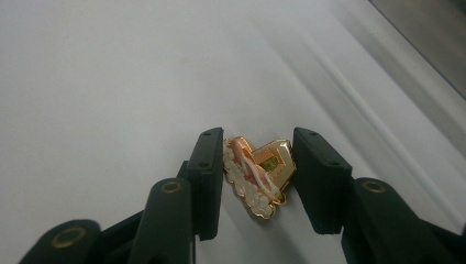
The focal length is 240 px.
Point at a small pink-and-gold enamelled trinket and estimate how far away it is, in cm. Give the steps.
Position in the image: (261, 167)
Endpoints: (255, 214), (260, 147)
Size in pixels = √((260 - 255)² + (214 - 147)²) = 67 px
True size ≈ 2.9 cm
Distance = focal length · true size / size in pixels = 240 · 2.9 / 67 = 10.4 cm
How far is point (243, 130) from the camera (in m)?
0.114
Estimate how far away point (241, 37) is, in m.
0.129
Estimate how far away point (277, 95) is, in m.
0.119
